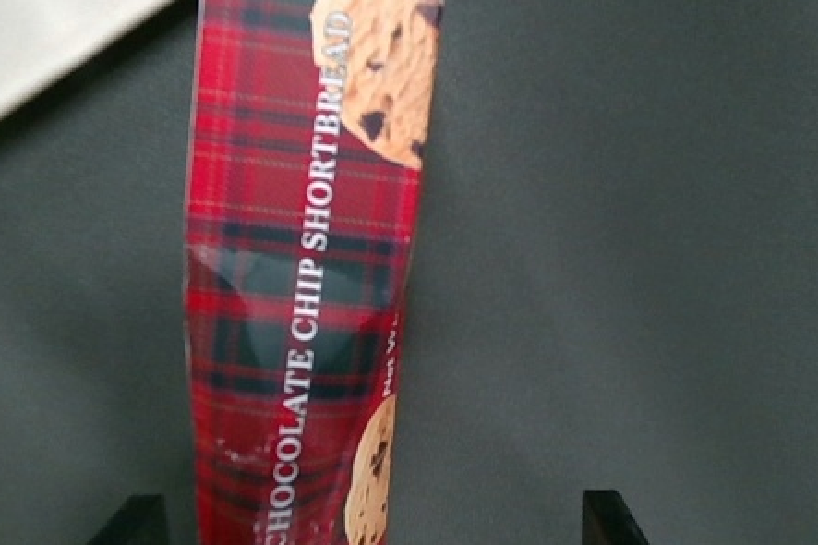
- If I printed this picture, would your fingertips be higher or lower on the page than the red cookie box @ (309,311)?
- Lower
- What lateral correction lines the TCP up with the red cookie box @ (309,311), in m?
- 0.007 metres left
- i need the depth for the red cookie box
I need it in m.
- Around 0.121 metres
